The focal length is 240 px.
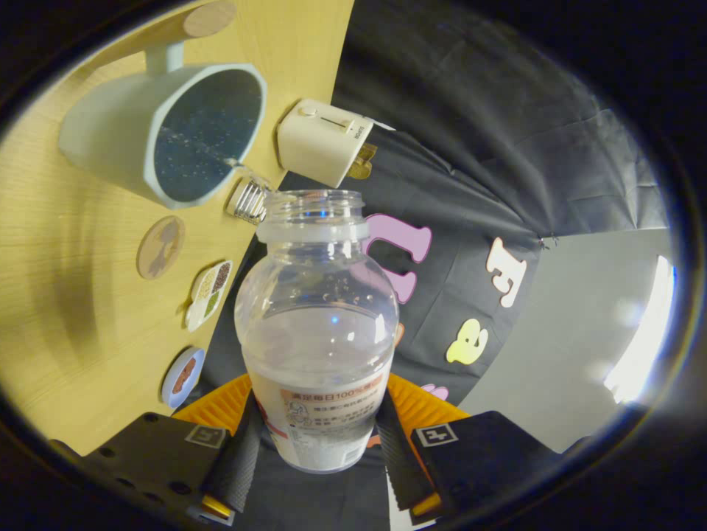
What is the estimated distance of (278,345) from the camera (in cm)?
7.6

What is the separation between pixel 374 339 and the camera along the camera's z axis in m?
0.083

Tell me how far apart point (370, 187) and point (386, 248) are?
0.887 feet

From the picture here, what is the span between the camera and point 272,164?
451 mm

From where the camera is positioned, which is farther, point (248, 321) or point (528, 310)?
point (528, 310)

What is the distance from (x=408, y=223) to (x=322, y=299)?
35.27 inches

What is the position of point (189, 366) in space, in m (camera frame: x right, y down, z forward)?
(-0.335, 0.242, 0.374)

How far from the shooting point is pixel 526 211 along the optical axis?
1.017m

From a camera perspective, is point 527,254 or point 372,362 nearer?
point 372,362

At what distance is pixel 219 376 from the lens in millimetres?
678

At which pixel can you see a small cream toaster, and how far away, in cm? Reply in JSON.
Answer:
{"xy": [323, 141], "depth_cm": 37.6}

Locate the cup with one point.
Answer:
(164, 133)

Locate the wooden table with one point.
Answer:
(61, 294)

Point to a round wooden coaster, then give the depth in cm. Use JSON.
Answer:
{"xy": [160, 246], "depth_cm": 20.5}

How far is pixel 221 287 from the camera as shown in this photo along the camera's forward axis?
17.36 inches

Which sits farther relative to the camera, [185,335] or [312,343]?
[185,335]

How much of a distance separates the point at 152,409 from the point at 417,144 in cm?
129.3

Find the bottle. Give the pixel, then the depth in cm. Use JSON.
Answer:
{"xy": [317, 325], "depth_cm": 7.6}

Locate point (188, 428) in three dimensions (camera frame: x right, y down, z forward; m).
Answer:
(-0.059, 0.069, 0.053)

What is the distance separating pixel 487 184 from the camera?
3.143 ft

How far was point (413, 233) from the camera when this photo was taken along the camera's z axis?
0.927 m

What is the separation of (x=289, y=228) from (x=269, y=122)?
0.385m
